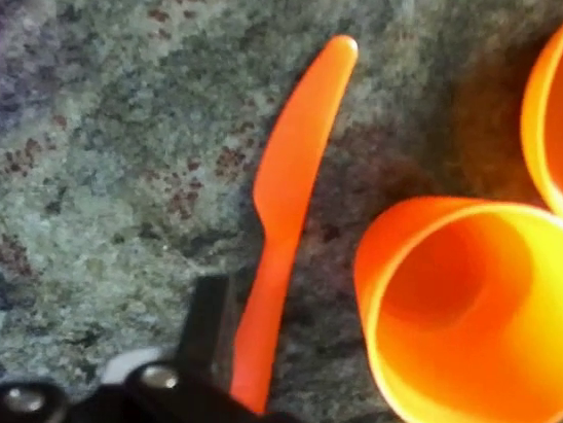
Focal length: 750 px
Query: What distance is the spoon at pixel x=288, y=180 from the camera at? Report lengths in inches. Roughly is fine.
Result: Close to 12 in.
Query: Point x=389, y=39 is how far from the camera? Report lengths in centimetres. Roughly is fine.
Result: Roughly 29 cm.
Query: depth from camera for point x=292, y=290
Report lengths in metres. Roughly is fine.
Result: I'd estimate 0.31 m.
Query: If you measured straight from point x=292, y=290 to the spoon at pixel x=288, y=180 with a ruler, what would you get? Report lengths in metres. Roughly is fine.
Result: About 0.05 m apart.
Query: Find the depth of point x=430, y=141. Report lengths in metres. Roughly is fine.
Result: It's roughly 0.30 m from the lens.
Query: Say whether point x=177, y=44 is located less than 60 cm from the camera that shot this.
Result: yep
